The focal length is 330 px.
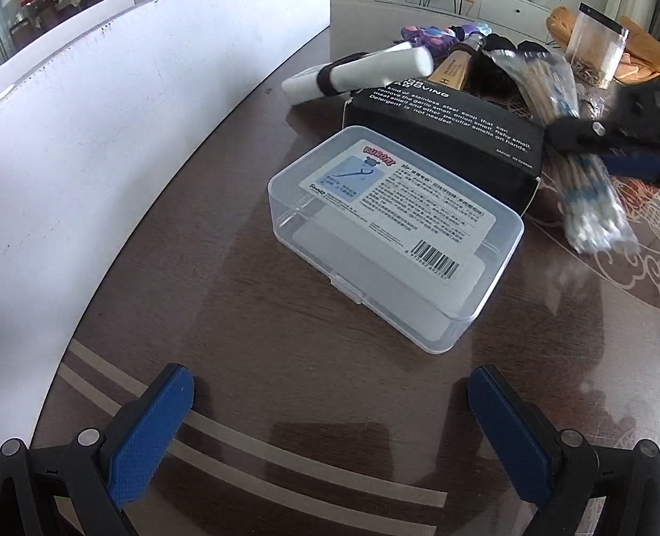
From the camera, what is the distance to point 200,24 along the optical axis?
0.451 feet

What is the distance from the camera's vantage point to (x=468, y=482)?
3.65 inches

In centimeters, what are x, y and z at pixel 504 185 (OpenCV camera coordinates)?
(8.4, -4.0, 13.8)

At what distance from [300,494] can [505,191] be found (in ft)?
0.51

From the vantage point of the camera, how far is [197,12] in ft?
0.42

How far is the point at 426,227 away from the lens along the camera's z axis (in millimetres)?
110

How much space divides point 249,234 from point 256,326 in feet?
0.15

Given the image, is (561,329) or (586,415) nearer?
(586,415)

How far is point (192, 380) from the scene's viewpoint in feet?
0.36

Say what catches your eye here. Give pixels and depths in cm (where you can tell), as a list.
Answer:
- bag [587,202]: 12.4 cm
- white tube [364,69]: 15.4 cm
- tall white box wall [70,117]: 8.8 cm
- black carton [449,128]: 14.1 cm
- clear plastic box [395,235]

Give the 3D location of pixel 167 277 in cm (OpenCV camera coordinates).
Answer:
(-7.5, 0.4, 13.8)

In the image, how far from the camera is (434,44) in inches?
10.35

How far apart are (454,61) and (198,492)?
1.087ft

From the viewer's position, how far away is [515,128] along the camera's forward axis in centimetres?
14.4

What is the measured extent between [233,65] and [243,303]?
0.17 meters

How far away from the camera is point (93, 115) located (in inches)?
3.93

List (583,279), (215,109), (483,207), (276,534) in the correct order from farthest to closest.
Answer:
(215,109) → (583,279) → (483,207) → (276,534)

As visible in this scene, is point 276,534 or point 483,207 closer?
point 276,534
